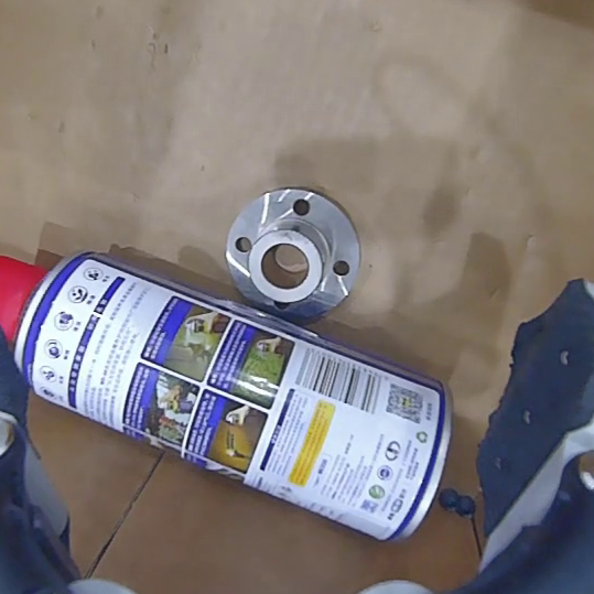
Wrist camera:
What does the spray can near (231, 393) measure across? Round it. It's about 6 cm across.
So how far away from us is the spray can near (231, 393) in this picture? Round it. The depth is 18 cm.
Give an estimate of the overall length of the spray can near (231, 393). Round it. I'd guess 16 cm.
